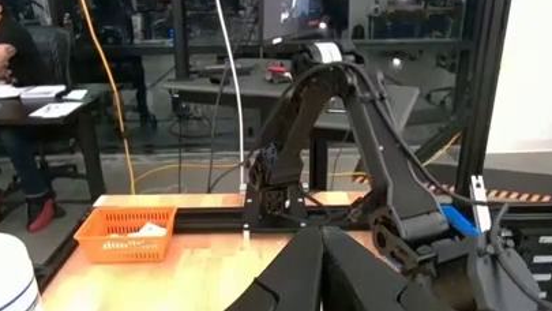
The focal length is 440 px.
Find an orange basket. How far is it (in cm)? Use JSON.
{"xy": [108, 246], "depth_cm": 73.3}
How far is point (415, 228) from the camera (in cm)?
44.8
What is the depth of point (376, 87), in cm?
52.8
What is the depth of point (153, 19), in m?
3.24
